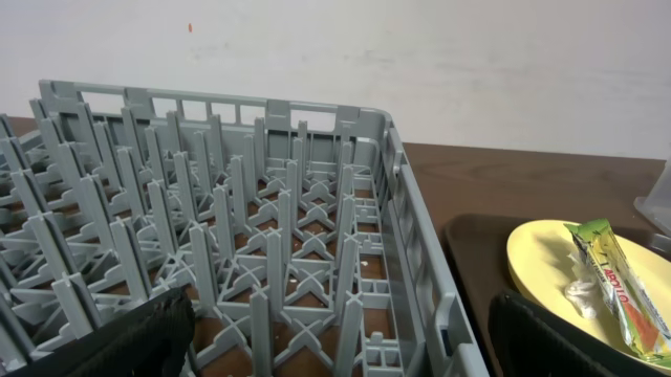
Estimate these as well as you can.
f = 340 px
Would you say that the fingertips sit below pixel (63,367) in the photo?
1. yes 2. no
2. no
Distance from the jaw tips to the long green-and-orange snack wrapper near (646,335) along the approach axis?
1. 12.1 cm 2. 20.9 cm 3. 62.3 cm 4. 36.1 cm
1. 12.1 cm
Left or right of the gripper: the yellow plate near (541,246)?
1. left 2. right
2. right
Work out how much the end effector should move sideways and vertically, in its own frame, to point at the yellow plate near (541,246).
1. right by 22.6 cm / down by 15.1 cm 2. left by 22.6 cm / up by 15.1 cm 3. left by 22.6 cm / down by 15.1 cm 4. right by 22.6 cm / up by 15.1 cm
1. right by 22.6 cm / down by 15.1 cm
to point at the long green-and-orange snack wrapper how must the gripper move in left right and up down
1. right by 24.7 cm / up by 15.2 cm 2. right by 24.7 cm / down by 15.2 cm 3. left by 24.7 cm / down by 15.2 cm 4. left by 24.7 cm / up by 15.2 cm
2. right by 24.7 cm / down by 15.2 cm
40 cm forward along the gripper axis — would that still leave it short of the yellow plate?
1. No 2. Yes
1. No
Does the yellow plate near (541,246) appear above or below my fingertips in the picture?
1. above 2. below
1. above
